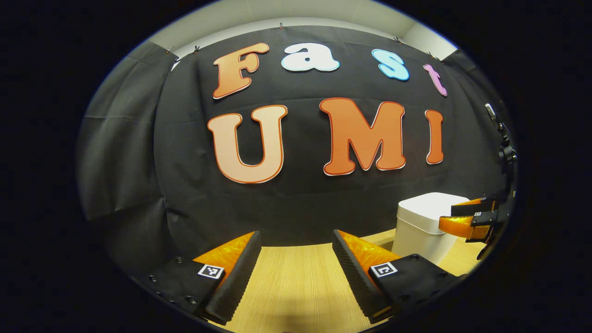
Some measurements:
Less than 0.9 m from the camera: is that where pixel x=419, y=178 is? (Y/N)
Y
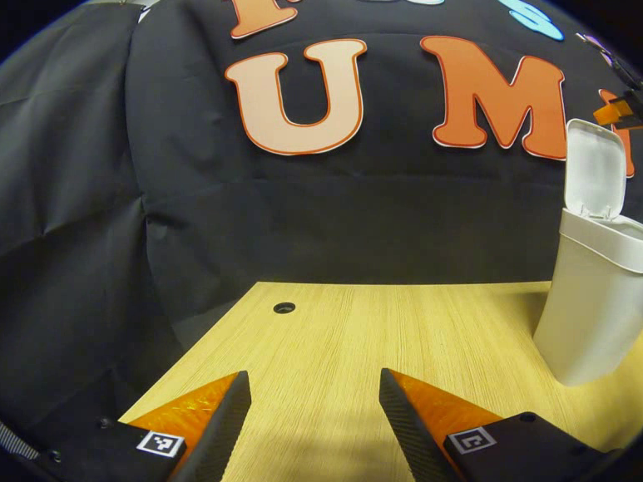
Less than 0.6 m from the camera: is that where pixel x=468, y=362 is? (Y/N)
Y
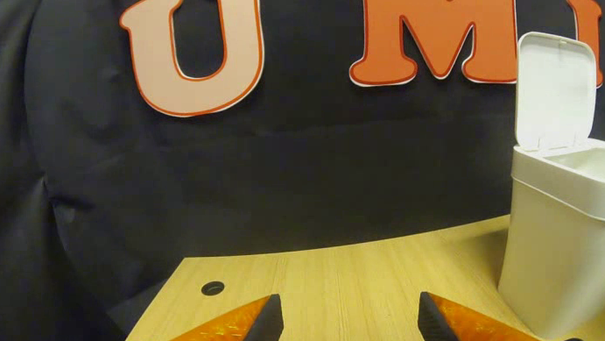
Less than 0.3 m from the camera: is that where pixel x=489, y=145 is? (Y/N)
N
